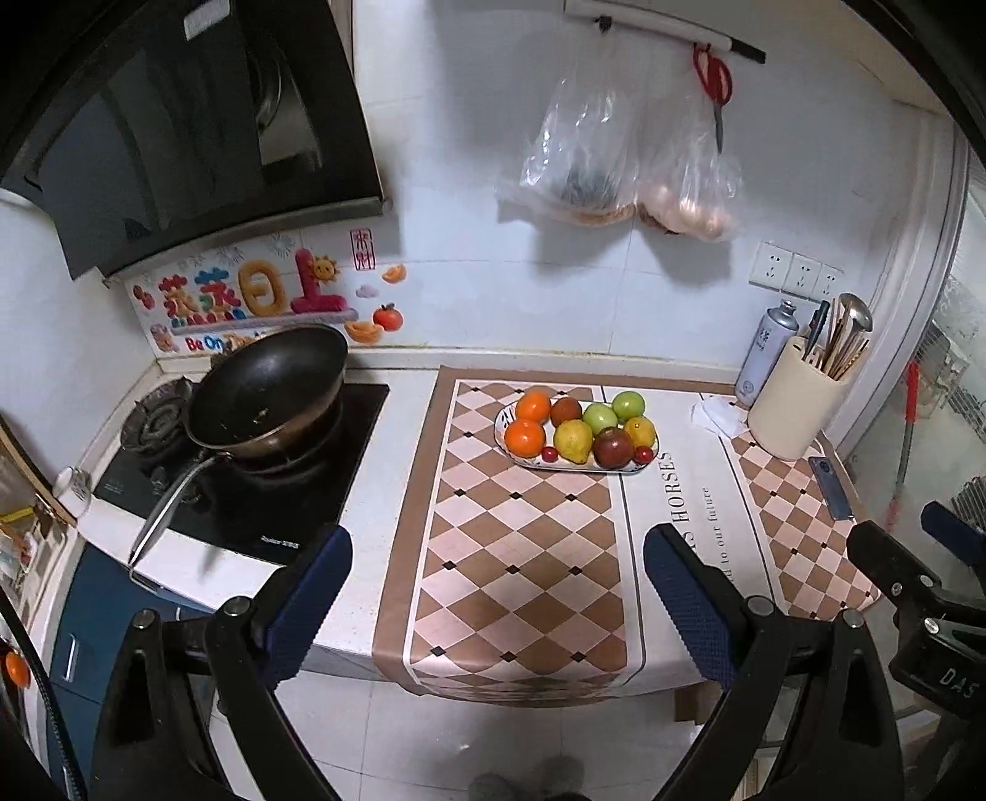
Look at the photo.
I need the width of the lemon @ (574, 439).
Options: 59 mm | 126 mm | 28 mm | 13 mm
59 mm
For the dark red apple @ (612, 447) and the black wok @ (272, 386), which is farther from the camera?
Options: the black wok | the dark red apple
the black wok
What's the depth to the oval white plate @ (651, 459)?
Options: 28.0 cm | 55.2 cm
55.2 cm
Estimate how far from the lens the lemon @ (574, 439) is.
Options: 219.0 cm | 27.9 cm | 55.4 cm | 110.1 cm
55.4 cm
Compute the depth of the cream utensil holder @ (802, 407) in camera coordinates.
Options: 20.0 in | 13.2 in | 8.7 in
20.0 in
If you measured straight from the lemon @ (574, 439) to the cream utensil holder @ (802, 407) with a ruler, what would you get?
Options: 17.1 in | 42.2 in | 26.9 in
17.1 in
